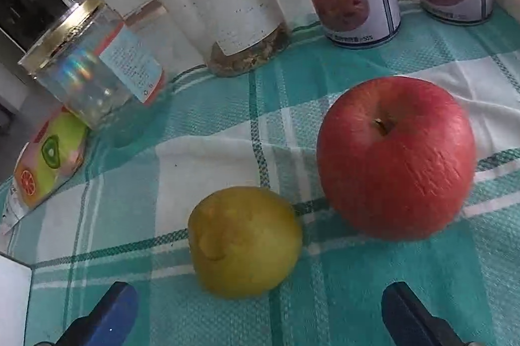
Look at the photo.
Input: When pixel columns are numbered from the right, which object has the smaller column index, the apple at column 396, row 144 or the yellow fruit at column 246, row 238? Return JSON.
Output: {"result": "the apple"}
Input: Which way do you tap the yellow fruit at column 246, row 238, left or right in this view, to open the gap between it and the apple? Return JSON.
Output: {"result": "left"}
